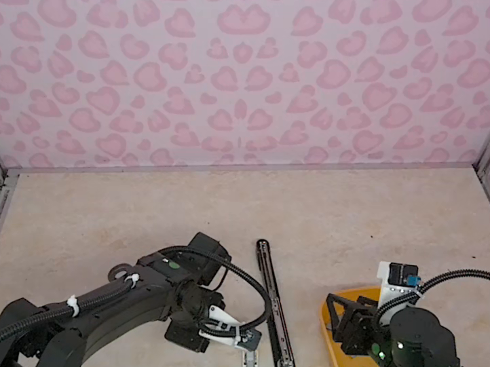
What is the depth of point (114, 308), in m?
0.562
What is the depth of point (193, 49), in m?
1.034
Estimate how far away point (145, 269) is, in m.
0.655
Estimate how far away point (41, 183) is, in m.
1.222
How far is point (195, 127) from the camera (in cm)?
117.7
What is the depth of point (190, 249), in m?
0.750
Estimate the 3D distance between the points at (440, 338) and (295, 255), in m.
0.499
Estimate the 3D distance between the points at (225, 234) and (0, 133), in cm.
58.0
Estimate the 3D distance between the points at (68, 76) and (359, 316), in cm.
76.3
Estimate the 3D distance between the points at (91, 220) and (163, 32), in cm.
43.9
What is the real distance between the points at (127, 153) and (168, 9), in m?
0.386
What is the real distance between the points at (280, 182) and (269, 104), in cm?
19.0
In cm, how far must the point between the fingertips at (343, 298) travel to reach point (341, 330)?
9.2
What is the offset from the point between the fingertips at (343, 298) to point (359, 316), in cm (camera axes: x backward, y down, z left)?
10.9, 0.7, 0.6
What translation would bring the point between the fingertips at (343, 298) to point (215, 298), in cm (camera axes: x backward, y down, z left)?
-2.4, 0.5, 20.5
